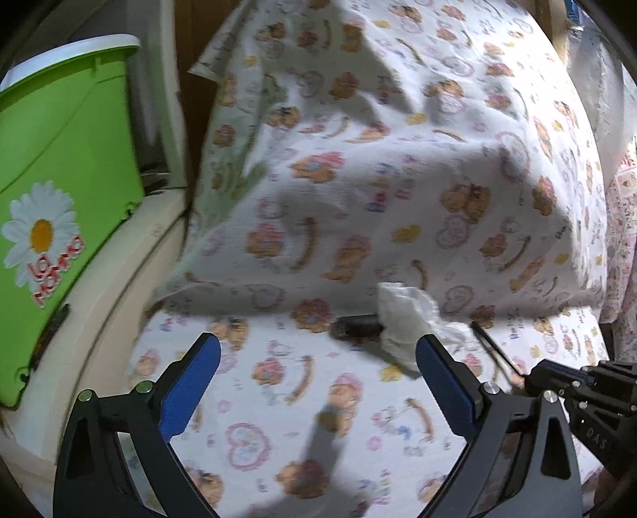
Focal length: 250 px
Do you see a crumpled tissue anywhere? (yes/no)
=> Yes.
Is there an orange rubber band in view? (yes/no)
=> No.
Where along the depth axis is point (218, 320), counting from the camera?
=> 199 millimetres.
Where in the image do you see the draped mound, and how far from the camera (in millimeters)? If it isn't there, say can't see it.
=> (398, 167), 123 millimetres
